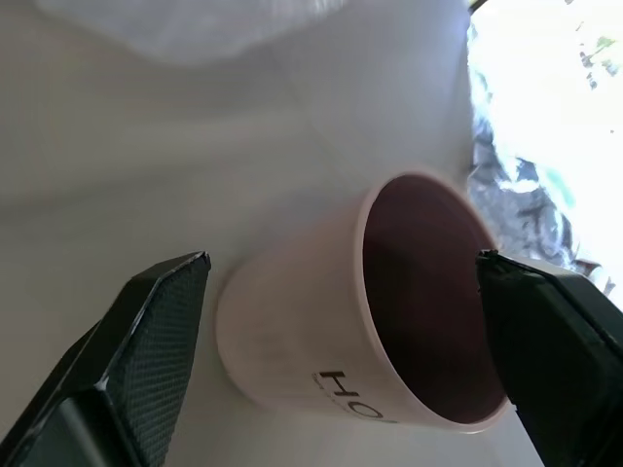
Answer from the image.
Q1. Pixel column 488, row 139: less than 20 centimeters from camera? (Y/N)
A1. N.

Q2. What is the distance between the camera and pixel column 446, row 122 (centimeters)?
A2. 37.5 centimeters.

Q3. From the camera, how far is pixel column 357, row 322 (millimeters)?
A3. 97 millimeters.

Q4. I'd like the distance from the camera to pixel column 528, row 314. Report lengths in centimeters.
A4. 7.5 centimeters.

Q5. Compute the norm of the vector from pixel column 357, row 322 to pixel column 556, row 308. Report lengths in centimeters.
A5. 4.4 centimeters.

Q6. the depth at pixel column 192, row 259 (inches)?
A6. 3.7 inches.

